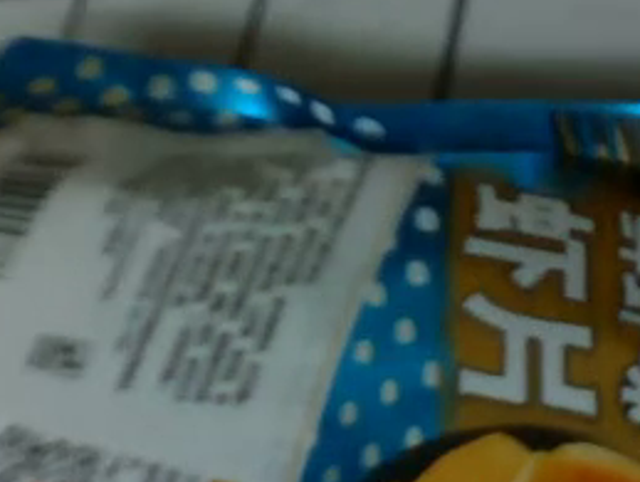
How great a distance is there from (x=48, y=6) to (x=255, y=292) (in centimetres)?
13.2

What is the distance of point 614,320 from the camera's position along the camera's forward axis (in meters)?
0.222

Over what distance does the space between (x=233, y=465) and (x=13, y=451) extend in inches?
1.56

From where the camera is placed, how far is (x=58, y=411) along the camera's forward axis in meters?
0.240

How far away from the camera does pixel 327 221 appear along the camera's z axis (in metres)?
0.243

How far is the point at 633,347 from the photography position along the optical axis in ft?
0.718

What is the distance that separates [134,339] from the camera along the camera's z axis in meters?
0.241

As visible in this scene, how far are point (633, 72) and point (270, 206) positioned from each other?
78mm

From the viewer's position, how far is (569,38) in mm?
288

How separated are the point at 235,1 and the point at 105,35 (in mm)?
32

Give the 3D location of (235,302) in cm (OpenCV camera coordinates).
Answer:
(-1.3, 1.0, 23.9)

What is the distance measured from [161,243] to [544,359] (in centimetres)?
6.9

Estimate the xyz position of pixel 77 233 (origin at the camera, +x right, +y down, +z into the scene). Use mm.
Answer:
(-41, -1, 257)

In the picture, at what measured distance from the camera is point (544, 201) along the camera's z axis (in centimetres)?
23.8

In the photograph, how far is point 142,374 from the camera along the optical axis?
0.237m

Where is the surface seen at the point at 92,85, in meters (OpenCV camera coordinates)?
(-0.045, -0.031, 0.298)

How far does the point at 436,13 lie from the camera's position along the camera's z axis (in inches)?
11.92
